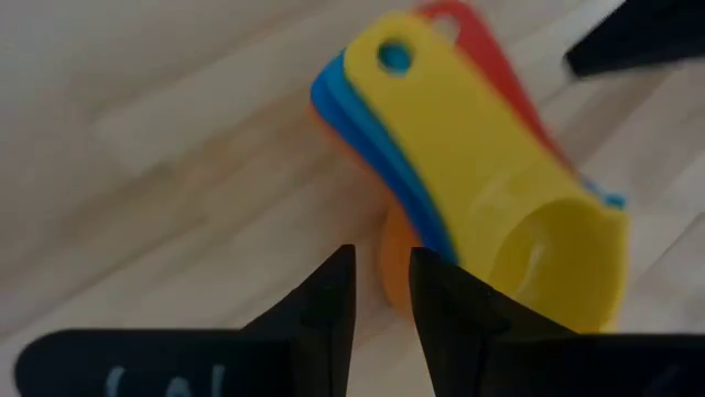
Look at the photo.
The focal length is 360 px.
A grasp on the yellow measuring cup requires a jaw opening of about 3.6 centimetres.
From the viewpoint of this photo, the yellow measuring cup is 13.7 centimetres away.
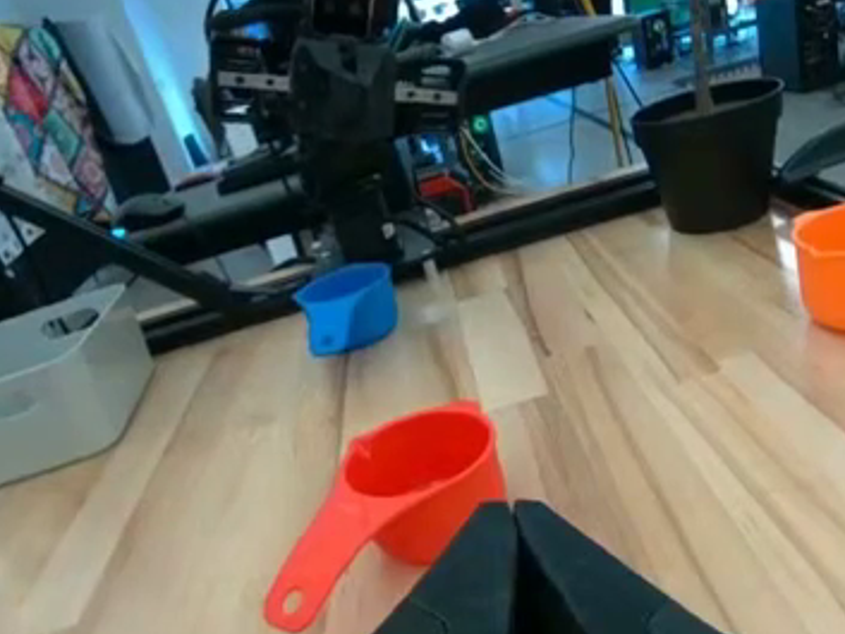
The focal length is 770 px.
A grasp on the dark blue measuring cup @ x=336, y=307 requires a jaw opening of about 7.4 centimetres.
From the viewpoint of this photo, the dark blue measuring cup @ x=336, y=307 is 59.8 centimetres away.
